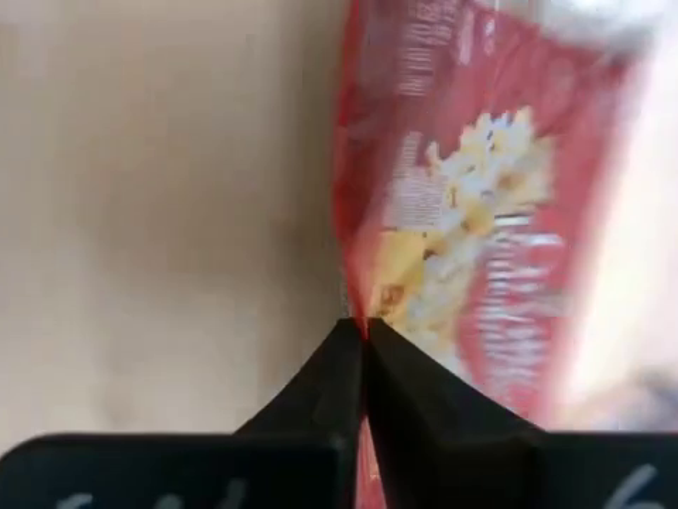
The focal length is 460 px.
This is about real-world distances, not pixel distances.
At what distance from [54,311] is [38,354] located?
11 mm

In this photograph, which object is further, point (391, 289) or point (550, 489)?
point (391, 289)

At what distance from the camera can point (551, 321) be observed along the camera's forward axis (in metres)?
0.163

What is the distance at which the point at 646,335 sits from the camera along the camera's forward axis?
0.192 m

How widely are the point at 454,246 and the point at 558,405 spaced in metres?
0.095

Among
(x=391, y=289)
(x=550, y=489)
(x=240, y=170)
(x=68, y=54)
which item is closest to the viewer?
(x=550, y=489)

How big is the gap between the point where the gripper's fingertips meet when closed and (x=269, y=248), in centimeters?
3.2

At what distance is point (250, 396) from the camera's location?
4.93 inches

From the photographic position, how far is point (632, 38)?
0.135m

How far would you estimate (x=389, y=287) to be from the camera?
5.02 inches

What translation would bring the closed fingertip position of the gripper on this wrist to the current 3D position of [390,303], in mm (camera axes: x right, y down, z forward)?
(7, -5, 19)

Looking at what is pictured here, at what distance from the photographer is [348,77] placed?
10.6 cm

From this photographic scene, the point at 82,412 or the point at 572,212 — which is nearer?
the point at 82,412

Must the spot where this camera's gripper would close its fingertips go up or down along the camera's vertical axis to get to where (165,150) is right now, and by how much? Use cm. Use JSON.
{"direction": "up", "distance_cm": 4.1}

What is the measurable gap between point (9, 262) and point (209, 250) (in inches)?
1.60

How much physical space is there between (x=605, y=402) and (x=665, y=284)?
55 millimetres

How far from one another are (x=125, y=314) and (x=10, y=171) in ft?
0.124

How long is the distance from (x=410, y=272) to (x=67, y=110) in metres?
0.090

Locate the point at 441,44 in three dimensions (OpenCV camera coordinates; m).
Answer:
(0.025, -0.051, 0.111)

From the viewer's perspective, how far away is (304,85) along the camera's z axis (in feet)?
0.336

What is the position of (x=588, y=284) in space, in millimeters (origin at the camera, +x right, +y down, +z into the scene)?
(89, 11, 165)

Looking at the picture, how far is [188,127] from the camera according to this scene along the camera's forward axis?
0.315ft

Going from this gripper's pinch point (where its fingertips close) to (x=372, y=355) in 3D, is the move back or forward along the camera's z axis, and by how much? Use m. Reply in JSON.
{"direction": "back", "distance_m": 0.021}

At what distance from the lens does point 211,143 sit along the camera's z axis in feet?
0.324

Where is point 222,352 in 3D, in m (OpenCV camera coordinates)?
(-0.030, 0.025, 0.117)

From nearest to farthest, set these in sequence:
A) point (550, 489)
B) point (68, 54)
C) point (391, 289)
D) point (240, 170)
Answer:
point (550, 489), point (68, 54), point (240, 170), point (391, 289)
